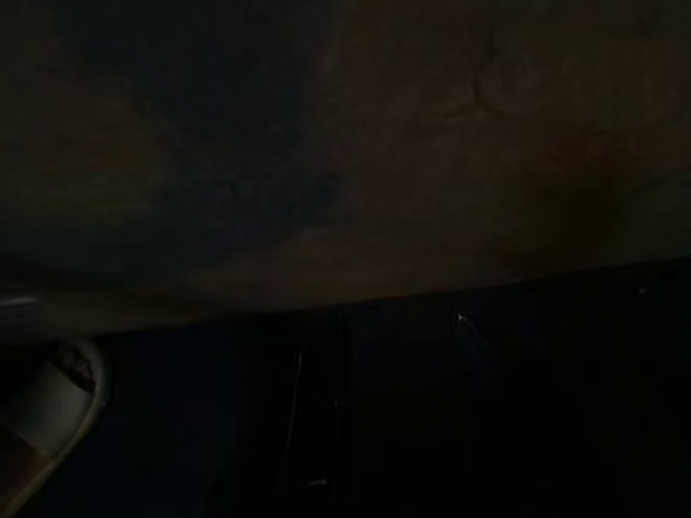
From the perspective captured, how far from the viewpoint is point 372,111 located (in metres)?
0.18

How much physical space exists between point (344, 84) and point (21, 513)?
79.2 cm

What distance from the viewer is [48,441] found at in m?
0.70

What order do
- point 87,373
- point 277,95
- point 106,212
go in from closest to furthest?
point 277,95
point 106,212
point 87,373

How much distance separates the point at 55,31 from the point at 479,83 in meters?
0.13

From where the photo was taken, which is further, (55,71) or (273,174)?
(273,174)

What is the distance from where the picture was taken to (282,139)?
195 millimetres

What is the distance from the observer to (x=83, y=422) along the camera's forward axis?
718mm

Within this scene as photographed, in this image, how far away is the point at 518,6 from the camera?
0.14 metres

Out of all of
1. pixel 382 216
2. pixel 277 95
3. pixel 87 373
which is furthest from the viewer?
pixel 87 373

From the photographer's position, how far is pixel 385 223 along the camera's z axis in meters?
0.32

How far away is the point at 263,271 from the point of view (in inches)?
15.97

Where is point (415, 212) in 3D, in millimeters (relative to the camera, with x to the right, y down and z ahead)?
(44, -29, 306)

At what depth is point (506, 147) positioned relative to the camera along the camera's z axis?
8.88 inches

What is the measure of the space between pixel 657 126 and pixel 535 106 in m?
0.07

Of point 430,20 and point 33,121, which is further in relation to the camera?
point 33,121

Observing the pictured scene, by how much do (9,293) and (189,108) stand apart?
0.33 m

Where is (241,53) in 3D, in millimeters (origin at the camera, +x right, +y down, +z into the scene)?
(-30, -59, 143)

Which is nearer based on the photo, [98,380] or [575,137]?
[575,137]

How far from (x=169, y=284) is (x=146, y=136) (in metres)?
0.27

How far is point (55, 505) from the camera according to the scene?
2.285ft

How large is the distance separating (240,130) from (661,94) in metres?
0.17

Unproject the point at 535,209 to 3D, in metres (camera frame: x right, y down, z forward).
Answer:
(0.129, -0.034, 0.331)
